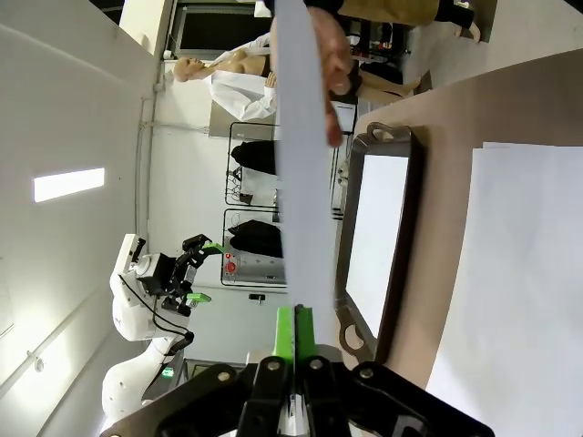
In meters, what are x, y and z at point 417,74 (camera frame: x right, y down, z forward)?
(0.948, -1.158, 2.171)

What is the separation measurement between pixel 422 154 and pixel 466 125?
0.100 meters

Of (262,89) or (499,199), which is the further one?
(262,89)

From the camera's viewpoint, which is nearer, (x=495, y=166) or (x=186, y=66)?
(x=495, y=166)

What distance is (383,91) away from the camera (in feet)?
6.557

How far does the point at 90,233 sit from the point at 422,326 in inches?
128.91

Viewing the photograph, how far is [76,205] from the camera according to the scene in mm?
2520

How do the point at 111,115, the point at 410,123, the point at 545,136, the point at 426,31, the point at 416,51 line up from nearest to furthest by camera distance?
the point at 545,136
the point at 410,123
the point at 426,31
the point at 416,51
the point at 111,115

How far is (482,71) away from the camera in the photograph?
138.9 cm

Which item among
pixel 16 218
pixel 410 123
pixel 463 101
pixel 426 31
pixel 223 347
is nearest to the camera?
pixel 463 101

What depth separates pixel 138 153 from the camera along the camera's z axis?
386.2cm

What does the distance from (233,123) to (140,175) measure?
1.431 meters

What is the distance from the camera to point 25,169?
1.734m

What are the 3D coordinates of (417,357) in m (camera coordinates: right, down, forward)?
(0.163, 0.169, 0.384)

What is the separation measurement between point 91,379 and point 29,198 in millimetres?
1923

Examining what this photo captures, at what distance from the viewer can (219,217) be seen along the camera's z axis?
14.857ft

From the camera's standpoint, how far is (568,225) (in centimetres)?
17.5

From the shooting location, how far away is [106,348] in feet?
9.919

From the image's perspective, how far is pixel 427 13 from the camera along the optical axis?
4.387 feet

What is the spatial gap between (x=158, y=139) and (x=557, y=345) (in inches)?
184.73

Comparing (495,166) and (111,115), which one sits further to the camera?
(111,115)

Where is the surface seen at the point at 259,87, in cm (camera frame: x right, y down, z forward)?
(-20.5, -86.5, 190.5)

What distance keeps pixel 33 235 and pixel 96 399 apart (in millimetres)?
1884
